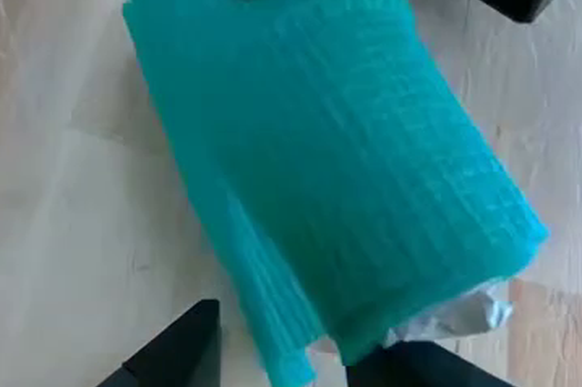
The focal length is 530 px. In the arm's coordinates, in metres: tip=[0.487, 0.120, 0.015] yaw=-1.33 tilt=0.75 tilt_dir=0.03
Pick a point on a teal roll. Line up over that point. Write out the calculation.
Teal roll: at (362, 206)
Where the gripper would land: (287, 320)
Error right in the image ~ 0.000 m
Error up in the image ~ 0.008 m
Image right, in the arm's axes = (cos(yaw), sin(yaw)) = (cos(-1.33), sin(-1.33)) = (0.238, -0.971)
Image up, in the arm's axes = (-sin(yaw), cos(yaw)) = (0.971, 0.238)
Move = error right * image right + error up * image up = 0.000 * (0.238, -0.971) + 0.008 * (0.971, 0.238) = (0.008, 0.002) m
New position = tip + move = (0.487, 0.120) + (0.008, 0.002) = (0.495, 0.122) m
Distance to move = sqrt(0.008**2 + 0.002**2) = 0.008 m
Lined up before moving (within 0.02 m)? 0.008 < 0.02, so yes
